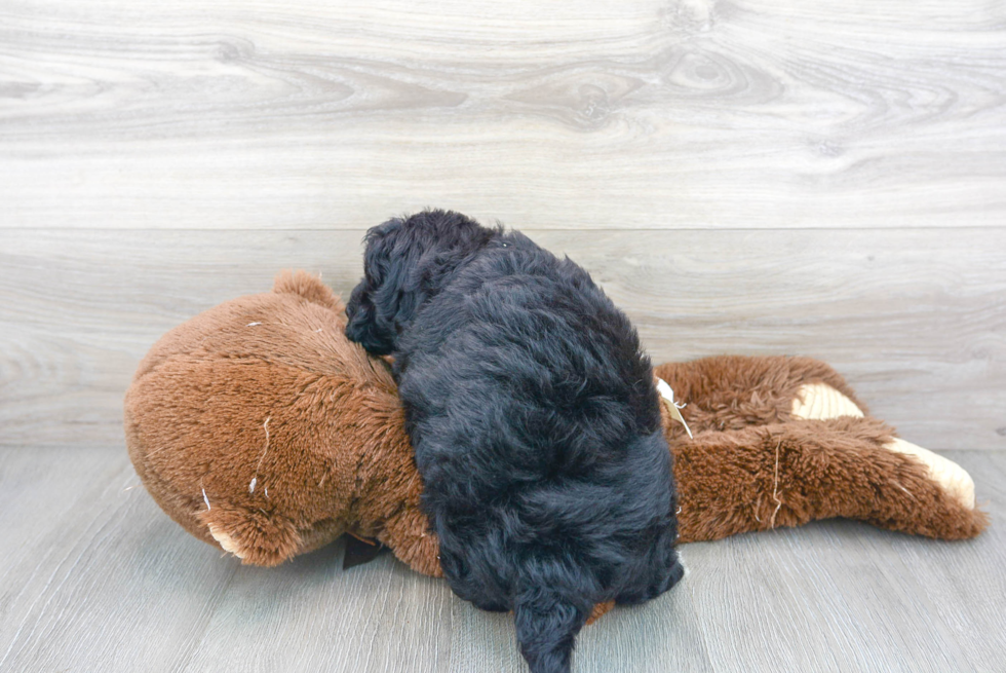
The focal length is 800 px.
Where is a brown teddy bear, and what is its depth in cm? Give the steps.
Pixel: (347, 451)
Edges: (125, 420), (969, 482)
Size in pixels = √((969 − 125)² + (482 − 420)²) = 846 px
Actual size ≈ 50.0 cm
Depth = focal length × actual size ÷ size in pixels = 800 × 50.0 ÷ 846 = 47.3 cm
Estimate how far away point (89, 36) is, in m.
0.55
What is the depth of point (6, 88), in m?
0.56
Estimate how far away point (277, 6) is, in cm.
54.4
